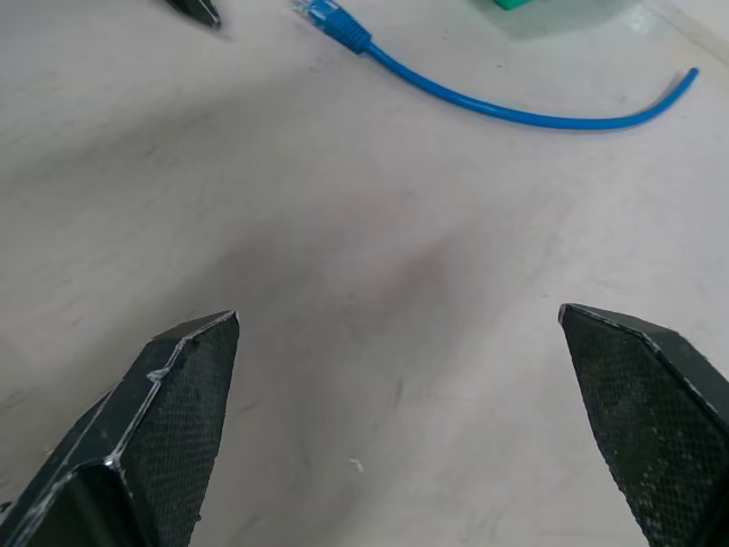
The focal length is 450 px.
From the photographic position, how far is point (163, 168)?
144 millimetres

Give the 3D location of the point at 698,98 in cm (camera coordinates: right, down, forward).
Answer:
(18.0, -9.4, 23.5)

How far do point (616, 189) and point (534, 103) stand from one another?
0.177 feet

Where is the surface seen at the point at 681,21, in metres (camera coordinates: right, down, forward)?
(0.196, -0.154, 0.269)

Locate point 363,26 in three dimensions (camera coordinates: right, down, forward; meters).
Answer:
(0.003, -0.114, 0.204)

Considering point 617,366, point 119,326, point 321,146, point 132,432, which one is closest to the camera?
point 132,432

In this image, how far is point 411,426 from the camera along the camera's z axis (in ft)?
0.41

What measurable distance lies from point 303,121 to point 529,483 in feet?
0.46

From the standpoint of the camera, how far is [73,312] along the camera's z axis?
0.12 metres

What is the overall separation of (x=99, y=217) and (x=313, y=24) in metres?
0.13

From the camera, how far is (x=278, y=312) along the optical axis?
0.425ft

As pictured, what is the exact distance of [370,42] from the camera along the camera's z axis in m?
0.20

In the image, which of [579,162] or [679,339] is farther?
[579,162]

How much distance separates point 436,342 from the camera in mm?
137

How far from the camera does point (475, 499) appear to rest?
0.387 ft

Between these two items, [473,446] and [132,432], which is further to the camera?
[473,446]

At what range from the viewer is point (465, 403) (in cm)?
12.9

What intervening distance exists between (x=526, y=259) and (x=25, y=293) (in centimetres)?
15.4

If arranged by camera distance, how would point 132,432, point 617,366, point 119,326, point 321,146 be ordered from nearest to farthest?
point 132,432, point 617,366, point 119,326, point 321,146

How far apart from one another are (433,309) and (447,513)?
0.06 metres

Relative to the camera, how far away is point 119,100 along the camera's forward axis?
0.15 meters

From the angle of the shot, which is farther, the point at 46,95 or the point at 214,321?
the point at 46,95
